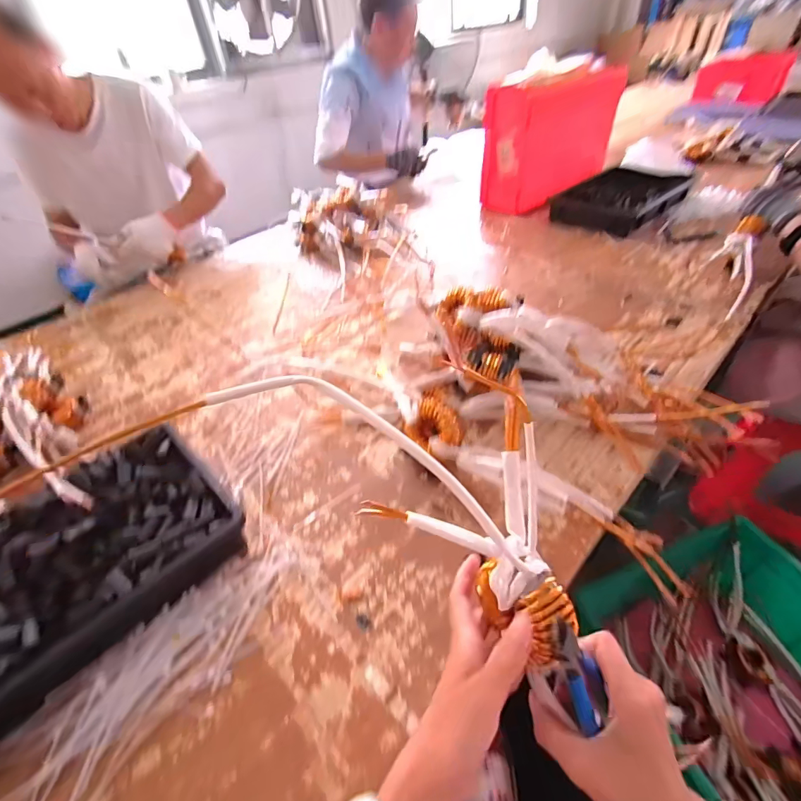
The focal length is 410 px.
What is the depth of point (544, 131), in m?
1.059
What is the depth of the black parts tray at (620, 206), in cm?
114.2
